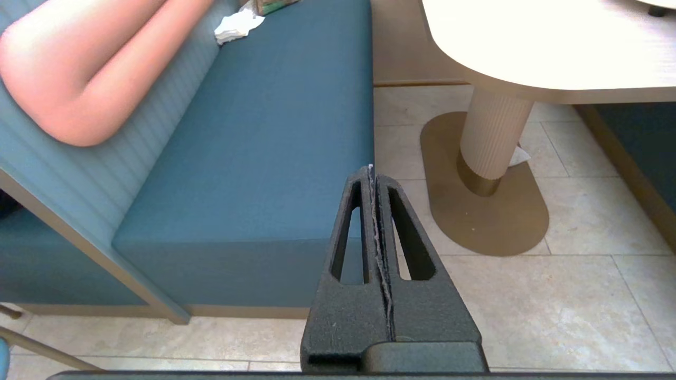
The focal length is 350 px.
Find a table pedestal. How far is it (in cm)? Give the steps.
Location: (487, 202)
Opposite edges: (473, 95), (495, 255)
Span in the image = sqrt((495 - 473)**2 + (255 - 95)**2) = 162 px
True span ~ 48.8 cm
Distance = focal length * true span / span in the image = 350 * 48.8 / 162 = 105.4 cm
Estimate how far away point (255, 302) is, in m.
0.843
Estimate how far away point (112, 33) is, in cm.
56.9
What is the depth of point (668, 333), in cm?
85.7
